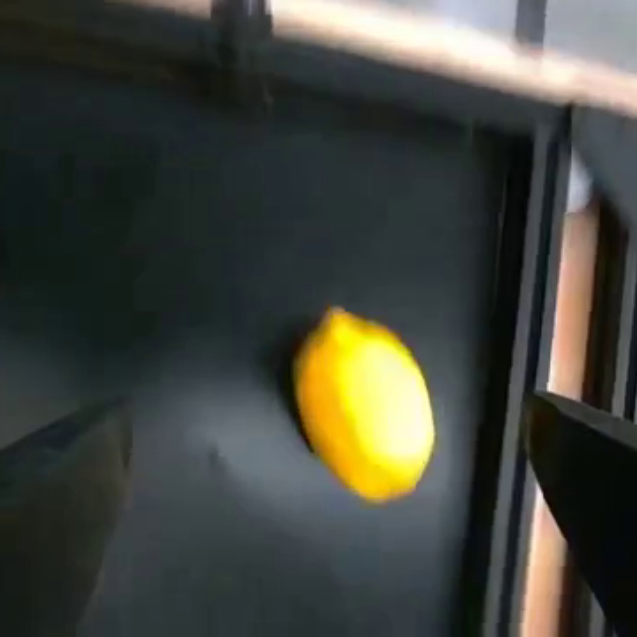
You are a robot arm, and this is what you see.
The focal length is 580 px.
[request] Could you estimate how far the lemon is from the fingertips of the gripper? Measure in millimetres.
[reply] 107
